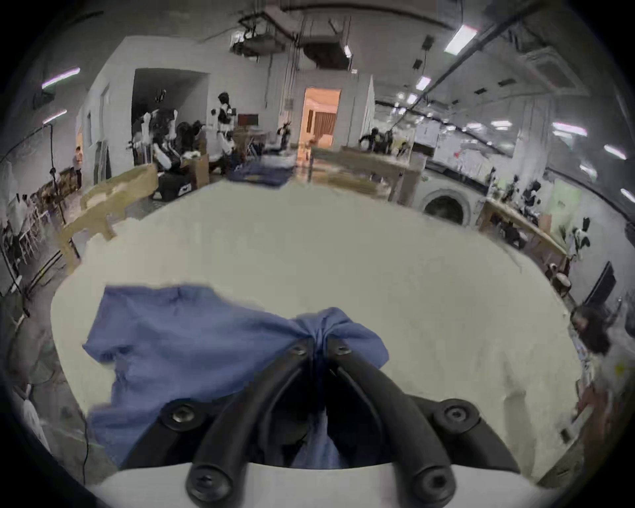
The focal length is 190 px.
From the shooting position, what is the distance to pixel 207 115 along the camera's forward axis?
3112mm

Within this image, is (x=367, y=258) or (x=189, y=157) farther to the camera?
(x=189, y=157)

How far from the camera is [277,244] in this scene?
428 millimetres

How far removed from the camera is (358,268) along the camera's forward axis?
15.97 inches

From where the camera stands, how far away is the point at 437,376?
0.708ft

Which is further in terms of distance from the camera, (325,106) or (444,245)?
(325,106)

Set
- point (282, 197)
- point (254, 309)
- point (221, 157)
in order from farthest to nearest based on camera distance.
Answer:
point (221, 157), point (282, 197), point (254, 309)

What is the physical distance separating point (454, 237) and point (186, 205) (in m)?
1.048

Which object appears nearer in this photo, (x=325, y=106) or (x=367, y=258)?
(x=367, y=258)

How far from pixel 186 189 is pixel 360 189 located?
2.258 metres

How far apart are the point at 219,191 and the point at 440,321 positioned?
812 mm

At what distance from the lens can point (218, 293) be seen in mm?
286

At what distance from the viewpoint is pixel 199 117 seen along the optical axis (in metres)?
3.106

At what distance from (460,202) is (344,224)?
3.823 ft

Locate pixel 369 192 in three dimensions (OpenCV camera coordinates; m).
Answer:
(0.430, -0.518, 1.485)

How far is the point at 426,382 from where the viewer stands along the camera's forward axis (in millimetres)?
209

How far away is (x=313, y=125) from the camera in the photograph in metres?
5.418

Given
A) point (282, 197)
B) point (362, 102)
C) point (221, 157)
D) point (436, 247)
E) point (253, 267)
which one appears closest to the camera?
point (253, 267)

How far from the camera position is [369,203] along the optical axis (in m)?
0.801

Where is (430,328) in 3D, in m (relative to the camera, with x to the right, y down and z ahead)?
(0.211, 0.138, 0.294)

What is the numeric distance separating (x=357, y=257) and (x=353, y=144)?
6.069 metres

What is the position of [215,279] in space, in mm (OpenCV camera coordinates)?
(-187, 47, 311)

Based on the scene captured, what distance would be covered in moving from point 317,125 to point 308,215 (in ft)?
21.027
